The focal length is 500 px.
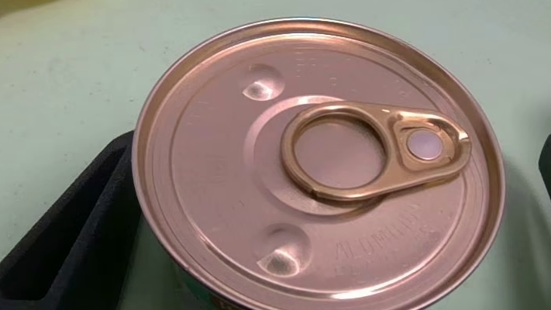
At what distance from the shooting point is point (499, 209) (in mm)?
90

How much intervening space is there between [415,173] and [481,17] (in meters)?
0.115

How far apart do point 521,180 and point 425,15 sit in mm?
70

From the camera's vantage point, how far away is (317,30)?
0.368 ft

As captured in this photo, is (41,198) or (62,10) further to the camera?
(62,10)

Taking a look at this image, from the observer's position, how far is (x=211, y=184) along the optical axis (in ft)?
0.278

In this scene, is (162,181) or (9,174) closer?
(162,181)

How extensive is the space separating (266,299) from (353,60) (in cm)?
5.6

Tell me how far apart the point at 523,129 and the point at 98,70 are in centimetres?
13.4

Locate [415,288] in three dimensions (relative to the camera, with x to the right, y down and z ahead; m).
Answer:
(0.024, 0.023, 0.083)

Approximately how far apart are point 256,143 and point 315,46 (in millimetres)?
31

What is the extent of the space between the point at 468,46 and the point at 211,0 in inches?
3.57

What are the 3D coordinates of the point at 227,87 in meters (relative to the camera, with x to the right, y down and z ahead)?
(-0.009, -0.013, 0.101)

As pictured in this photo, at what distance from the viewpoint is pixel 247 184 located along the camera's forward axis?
8.6cm

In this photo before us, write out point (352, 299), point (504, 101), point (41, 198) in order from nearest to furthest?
1. point (352, 299)
2. point (41, 198)
3. point (504, 101)

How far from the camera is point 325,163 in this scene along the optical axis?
93 millimetres

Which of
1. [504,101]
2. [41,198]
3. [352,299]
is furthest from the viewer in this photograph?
[504,101]

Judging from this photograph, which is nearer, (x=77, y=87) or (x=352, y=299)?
(x=352, y=299)

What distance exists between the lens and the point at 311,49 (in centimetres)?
10.9

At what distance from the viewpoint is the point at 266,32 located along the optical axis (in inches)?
4.35

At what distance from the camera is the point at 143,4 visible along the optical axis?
0.175 m

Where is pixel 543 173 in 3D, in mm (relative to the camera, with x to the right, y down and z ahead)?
(64, 4, 116)

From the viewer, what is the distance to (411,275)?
84mm
